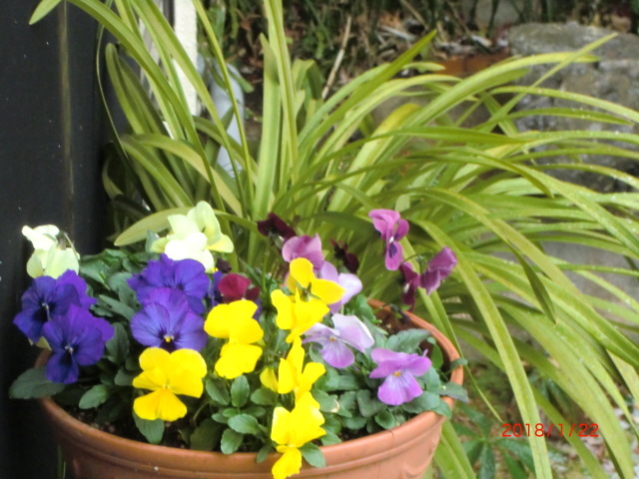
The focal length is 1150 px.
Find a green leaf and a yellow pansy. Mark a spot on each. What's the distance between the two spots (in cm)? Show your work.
Green leaf: at (34, 385), depth ≈ 76.9 cm
Yellow pansy: at (194, 237), depth ≈ 81.9 cm
Difference in the image plane ≈ 14.2 cm
Depth difference = 81.9 - 76.9 = 5.0 cm
Distance = √(difference in the image plane² + depth difference²) = √(14.2² + 5.0²) = 15.1 cm
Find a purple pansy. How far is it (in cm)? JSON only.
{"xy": [50, 301], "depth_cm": 76.9}
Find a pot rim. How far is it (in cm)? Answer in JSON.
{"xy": [344, 446], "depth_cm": 75.7}
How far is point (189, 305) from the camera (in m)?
0.765
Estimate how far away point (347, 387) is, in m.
0.806
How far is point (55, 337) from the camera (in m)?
0.745
